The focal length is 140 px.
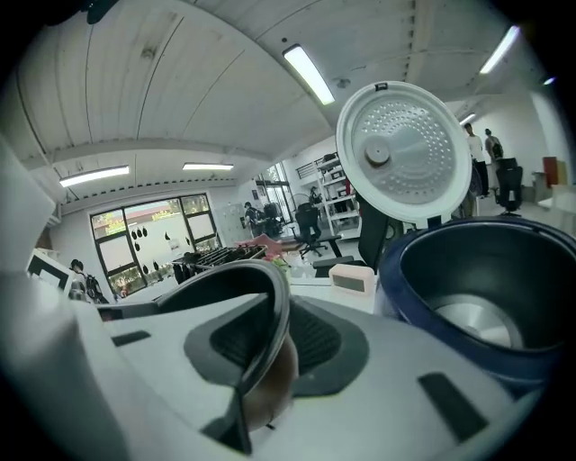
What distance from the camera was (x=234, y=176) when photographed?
4.44 metres

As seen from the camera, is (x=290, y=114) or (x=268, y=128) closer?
(x=290, y=114)

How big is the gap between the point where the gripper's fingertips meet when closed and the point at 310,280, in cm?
47.0

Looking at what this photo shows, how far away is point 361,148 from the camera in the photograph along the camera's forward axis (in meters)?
0.19

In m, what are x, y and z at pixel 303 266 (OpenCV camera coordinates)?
(0.456, 0.680, 2.529)

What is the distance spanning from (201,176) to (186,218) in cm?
131.4

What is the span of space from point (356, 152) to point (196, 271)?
133.4cm

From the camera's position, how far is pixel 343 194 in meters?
2.84

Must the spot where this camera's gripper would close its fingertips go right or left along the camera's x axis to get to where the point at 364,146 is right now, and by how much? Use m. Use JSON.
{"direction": "right", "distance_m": 0.153}

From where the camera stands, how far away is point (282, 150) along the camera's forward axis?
11.720 ft

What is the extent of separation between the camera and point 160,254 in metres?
3.03

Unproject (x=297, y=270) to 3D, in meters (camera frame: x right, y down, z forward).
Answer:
(0.325, 0.740, 2.441)

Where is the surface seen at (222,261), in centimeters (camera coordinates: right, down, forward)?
(-45.7, 24.9, 103.1)

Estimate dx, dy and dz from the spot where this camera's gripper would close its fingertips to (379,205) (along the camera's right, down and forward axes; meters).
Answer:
(0.170, -0.094, 0.085)

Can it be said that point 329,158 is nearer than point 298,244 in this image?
Yes

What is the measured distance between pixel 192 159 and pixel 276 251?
262.8cm

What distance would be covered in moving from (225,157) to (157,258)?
324.0cm

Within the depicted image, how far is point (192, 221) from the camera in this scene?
376.1 centimetres

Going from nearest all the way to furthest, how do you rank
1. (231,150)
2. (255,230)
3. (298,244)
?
(231,150) → (298,244) → (255,230)

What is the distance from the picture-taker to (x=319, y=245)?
10.084 feet

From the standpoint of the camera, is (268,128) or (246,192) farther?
(246,192)

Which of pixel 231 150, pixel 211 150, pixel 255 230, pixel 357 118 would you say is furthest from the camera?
pixel 255 230

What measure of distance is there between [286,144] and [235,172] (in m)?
1.86

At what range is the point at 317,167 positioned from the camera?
9.589 feet

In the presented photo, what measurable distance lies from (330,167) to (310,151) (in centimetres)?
159.1

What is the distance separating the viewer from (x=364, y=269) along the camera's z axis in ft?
1.16

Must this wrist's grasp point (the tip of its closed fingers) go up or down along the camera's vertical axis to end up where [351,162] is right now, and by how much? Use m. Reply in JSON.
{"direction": "up", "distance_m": 0.168}
